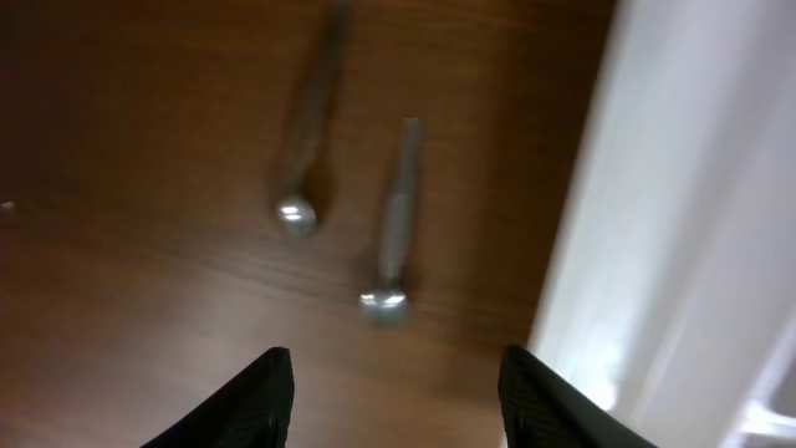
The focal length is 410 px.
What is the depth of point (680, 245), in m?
0.197
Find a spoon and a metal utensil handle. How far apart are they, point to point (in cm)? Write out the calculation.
Spoon: at (296, 215), depth ~ 23.8 cm
Metal utensil handle: at (399, 213), depth ~ 22.5 cm
Gap in the image plane ~ 6.1 cm
Depth gap = 23.8 - 22.5 = 1.3 cm
Straight-line distance = sqrt(gap in the image plane**2 + depth gap**2) = sqrt(6.1**2 + 1.3**2) = 6.2 cm
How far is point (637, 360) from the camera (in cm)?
22.4
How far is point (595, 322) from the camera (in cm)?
22.2
